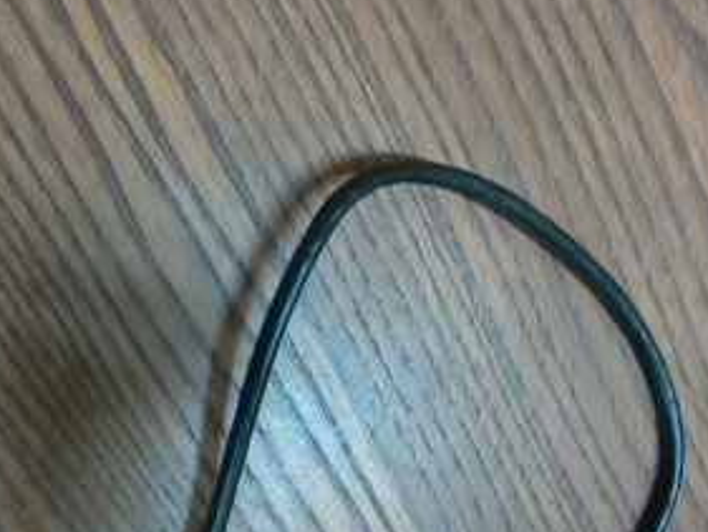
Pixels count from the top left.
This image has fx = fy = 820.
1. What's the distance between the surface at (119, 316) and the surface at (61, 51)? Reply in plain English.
Best guess: 5 centimetres.
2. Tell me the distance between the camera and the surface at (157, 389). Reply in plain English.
16 centimetres.
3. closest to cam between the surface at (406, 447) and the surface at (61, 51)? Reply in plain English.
That's the surface at (61, 51).
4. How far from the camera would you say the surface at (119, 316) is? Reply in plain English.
Close to 16 centimetres.
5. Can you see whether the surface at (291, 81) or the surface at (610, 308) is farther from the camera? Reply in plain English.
The farther one is the surface at (610, 308).
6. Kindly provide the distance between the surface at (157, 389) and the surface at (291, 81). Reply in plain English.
It comes to 7 centimetres.
